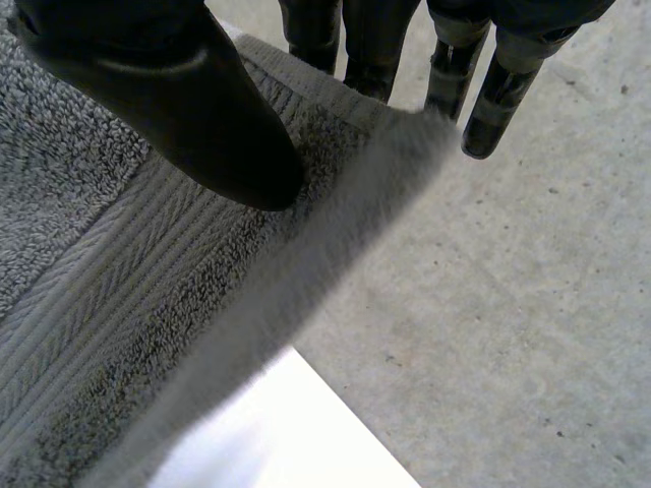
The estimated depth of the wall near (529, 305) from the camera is 0.562 m.
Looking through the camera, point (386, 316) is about 0.623 m away.
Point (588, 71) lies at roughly 0.531 m from the camera.
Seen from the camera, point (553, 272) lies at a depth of 0.552 m.
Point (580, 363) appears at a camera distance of 0.545 m.
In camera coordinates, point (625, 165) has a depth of 0.522 m.
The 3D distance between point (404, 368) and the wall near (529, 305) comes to 0.204 m.
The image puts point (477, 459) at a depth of 0.589 m.
